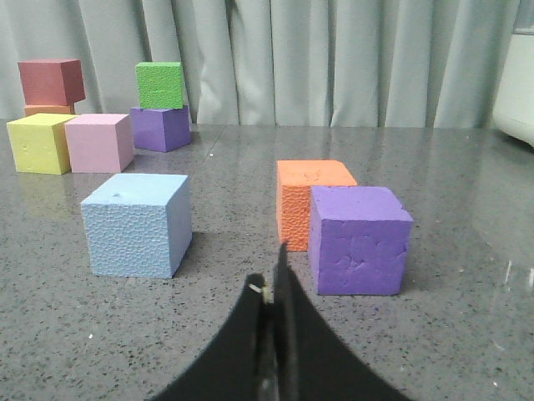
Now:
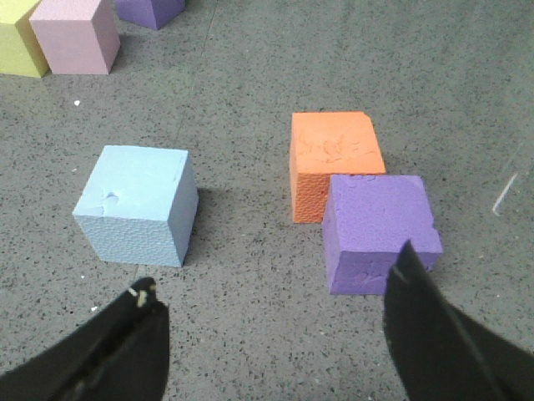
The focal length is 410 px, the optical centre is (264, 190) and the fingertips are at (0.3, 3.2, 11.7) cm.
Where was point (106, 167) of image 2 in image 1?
[114, 183]
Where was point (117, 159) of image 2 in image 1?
[124, 178]
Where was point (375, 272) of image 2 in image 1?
[357, 256]
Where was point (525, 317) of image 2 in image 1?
[514, 310]
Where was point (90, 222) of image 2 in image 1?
[94, 213]
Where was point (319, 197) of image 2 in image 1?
[302, 216]
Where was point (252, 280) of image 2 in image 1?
[241, 286]
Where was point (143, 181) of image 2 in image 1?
[146, 188]
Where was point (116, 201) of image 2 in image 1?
[121, 198]
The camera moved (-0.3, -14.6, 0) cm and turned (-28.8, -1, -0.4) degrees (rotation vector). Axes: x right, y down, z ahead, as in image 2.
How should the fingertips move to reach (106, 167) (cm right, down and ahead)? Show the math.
In image 1: (114, 183)
Lens distortion: small
Corrected for the turn = (114, 183) rotated by (28.8, 1, 0.4) degrees = (101, -45)
Shift in y = -45 − 167 = -212 px
Pixels from centre = -45 − 190 = -235 px
Depth = (focal length × move down − pixels from centre × move ahead) ÷ shift = (410 × (-14.6) − (-235) × 0) ÷ (-212) = (-5986 − 0) ÷ (-212) = -5986 ÷ (-212) = 28.2 cm
Right of the camera = (x − centre x) × depth ÷ focal length = (106 − 264) × 28.2 ÷ 410 = -10.9 cm
Down from the camera = (y − centre y) × depth ÷ focal length = (167 − 190) × 28.2 ÷ 410 = -1.6 cm
From the fingertips = (right, down, depth) − fingertips = (-10.9, -1.6, 28.2) − (0.3, 3.2, 11.7) = (-11.2, -4.8, 16.5) cm
Between the fingers? no
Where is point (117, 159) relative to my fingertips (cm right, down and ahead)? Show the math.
In image 1: (124, 178)
Lens distortion: small
Corrected for the turn = (124, 178) rotated by (28.8, 1, 0.4) degrees = (111, -52)
Shift in y = -52 − 159 = -211 px
Pixels from centre = -52 − 190 = -242 px
Depth = (focal length × move down − pixels from centre × move ahead) ÷ shift = (410 × (-14.6) − (-242) × 0) ÷ (-211) = (-5986 − 0) ÷ (-211) = -5986 ÷ (-211) = 28.4 cm
Right of the camera = (x − centre x) × depth ÷ focal length = (117 − 264) × 28.4 ÷ 410 = -10.2 cm
Down from the camera = (y − centre y) × depth ÷ focal length = (159 − 190) × 28.4 ÷ 410 = -2.1 cm
From the fingertips = (right, down, depth) − fingertips = (-10.2, -2.1, 28.4) − (0.3, 3.2, 11.7) = (-10.5, -5.3, 16.7) cm
Between the fingers? no
